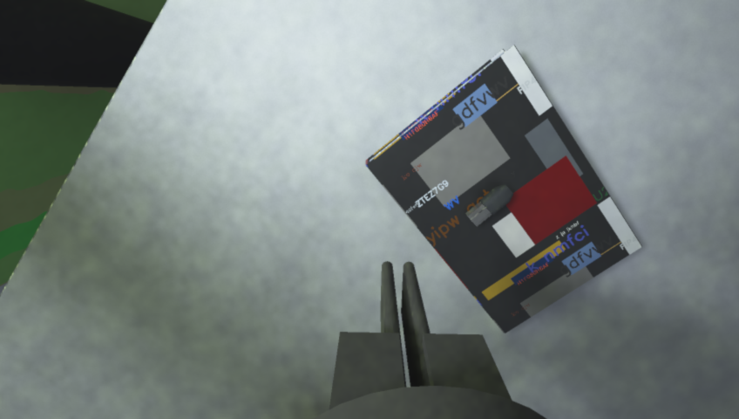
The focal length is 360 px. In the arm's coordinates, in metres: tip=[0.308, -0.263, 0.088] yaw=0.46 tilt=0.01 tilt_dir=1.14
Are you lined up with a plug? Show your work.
Plug: at (490, 204)
Going straight down, the gripper lands at: (382, 185)
Gap right in the image ~ 0.082 m
Gap up in the image ~ -0.010 m
Image right, in the arm's axes = (cos(yaw), sin(yaw)) = (cos(0.46), sin(0.46)) = (0.896, 0.444)
Image up, in the arm's axes = (-sin(yaw), cos(yaw)) = (-0.444, 0.896)
Move = gap right * image right + gap up * image up = 0.082 * (0.896, 0.444) + (-0.010) * (-0.444, 0.896) = (0.078, 0.027) m
Target = tip + move = (0.308, -0.263) + (0.078, 0.027) = (0.386, -0.236) m
Distance to move = sqrt(0.078**2 + 0.027**2) = 0.083 m
Lined up (within 0.02 m)? 0.083 >= 0.02, so no
